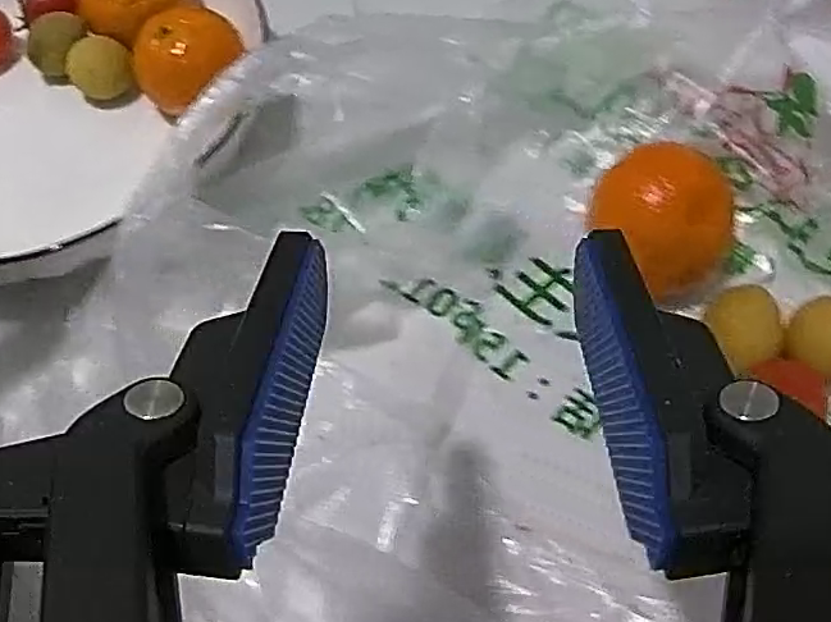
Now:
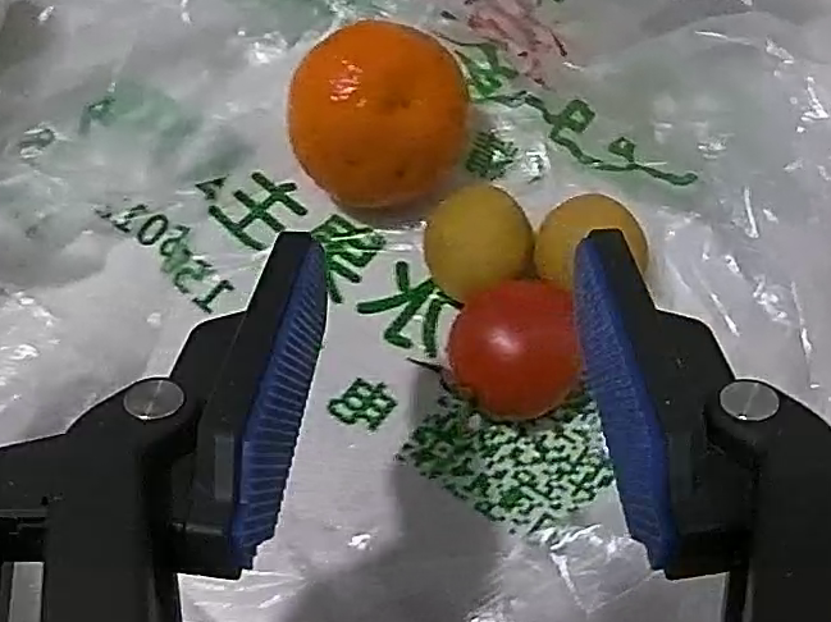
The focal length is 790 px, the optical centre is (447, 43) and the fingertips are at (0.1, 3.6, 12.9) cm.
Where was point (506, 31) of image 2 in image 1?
[752, 152]
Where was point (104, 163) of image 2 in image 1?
[385, 236]
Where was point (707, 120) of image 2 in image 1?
out of view
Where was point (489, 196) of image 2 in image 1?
[758, 294]
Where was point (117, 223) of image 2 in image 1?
[405, 293]
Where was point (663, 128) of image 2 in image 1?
out of view
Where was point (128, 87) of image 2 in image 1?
[403, 167]
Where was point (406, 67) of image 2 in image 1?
[703, 186]
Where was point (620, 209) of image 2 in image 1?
out of view
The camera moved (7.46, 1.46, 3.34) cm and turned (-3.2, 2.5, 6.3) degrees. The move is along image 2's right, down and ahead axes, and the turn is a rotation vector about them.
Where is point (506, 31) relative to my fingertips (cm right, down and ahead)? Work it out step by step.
Same point in image 1: (752, 152)
Lens distortion: too large to triangulate
Depth ≈ 21.2 cm
Right of the camera = (x - centre x) * depth / focal length = (506 - 447) * 21.2 / 790 = 1.6 cm
Down from the camera = (y - centre y) * depth / focal length = (31 - 43) * 21.2 / 790 = -0.3 cm
From the fingertips = (right, down, depth) - fingertips = (1.6, -0.3, 21.2) - (0.1, 3.6, 12.9) = (1.5, -3.9, 8.3) cm
Between the fingers? no
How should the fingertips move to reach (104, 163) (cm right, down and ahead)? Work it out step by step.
Same point in image 1: (385, 236)
Lens distortion: too large to triangulate
Depth ≈ 20.8 cm
Right of the camera ≈ -9.8 cm
Down from the camera ≈ 3.4 cm
From the fingertips = (right, down, depth) - fingertips = (-9.8, 3.4, 20.8) - (0.1, 3.6, 12.9) = (-9.9, -0.2, 7.9) cm
Between the fingers? no
